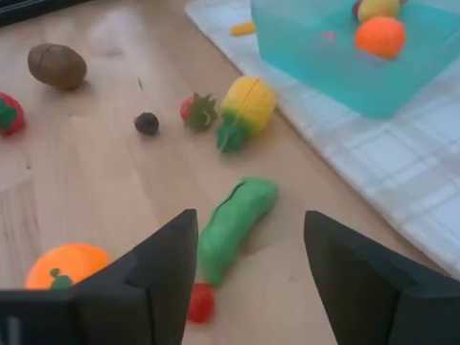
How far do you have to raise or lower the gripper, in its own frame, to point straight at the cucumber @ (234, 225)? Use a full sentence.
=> For the arm to point straight at the cucumber @ (234, 225), its up/down shift in gripper coordinates is 5.8 cm down.
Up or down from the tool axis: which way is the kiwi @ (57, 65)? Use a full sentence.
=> In the gripper frame, the vertical direction toward the kiwi @ (57, 65) is up.
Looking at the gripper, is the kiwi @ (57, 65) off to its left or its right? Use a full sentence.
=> Compared with the jaws, the kiwi @ (57, 65) is off to the left.
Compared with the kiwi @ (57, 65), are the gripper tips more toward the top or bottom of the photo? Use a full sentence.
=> The gripper tips are closer to the bottom edge than the kiwi @ (57, 65).
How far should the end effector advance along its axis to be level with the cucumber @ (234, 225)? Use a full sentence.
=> The axial distance from the jaws to the cucumber @ (234, 225) is 9.5 cm.
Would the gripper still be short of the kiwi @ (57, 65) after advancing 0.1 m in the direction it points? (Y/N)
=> Y
